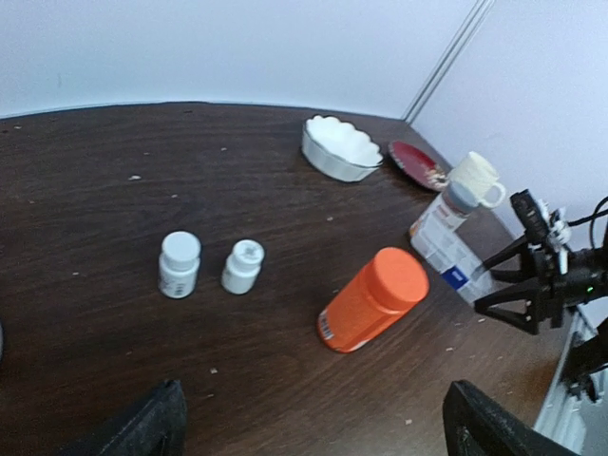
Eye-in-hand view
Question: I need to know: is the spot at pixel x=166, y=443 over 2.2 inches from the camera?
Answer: yes

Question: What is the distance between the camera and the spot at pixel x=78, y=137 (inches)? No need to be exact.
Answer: approx. 13 inches

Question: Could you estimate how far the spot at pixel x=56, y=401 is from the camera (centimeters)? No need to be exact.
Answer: approx. 16 centimeters

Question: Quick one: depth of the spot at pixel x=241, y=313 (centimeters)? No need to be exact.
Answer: approx. 28 centimeters

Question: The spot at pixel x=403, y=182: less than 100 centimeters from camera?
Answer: yes

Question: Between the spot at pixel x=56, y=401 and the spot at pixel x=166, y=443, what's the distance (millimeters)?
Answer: approx. 175 millimeters

